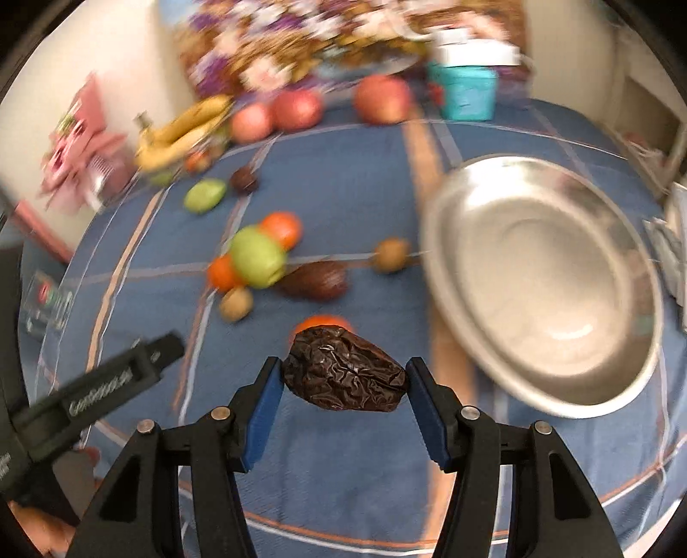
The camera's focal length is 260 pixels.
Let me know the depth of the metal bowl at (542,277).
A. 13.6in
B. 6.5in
B
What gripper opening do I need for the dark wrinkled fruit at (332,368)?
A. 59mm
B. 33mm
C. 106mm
B
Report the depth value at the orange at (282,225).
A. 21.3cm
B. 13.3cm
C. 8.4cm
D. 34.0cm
A
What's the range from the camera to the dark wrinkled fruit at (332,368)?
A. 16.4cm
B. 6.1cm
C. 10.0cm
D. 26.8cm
C
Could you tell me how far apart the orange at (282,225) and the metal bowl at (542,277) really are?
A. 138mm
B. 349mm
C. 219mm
C
